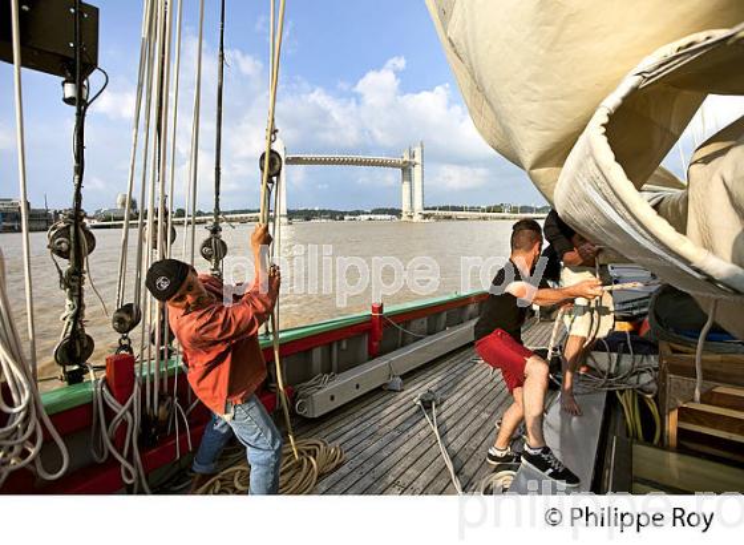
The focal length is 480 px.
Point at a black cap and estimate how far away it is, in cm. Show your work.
Pixel: (166, 278)
Endpoints: (150, 293), (187, 263)
Apparent size = √((187 - 150)² + (293 - 263)²) = 48 px
Actual size ≈ 21.0 cm
Depth = focal length · actual size / apparent size = 480 · 21.0 / 48 = 210.0 cm
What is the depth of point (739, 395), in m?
2.79
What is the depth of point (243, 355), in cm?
250.3
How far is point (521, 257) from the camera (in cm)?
291.5
